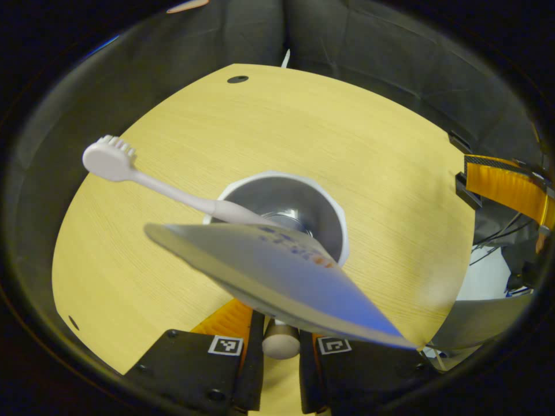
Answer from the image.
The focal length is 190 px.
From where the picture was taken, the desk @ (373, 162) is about 26.9 cm away.
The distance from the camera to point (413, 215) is 23.0 cm.
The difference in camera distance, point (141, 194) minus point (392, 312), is 6.9 cm.
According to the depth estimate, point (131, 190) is 24.1 cm from the camera.
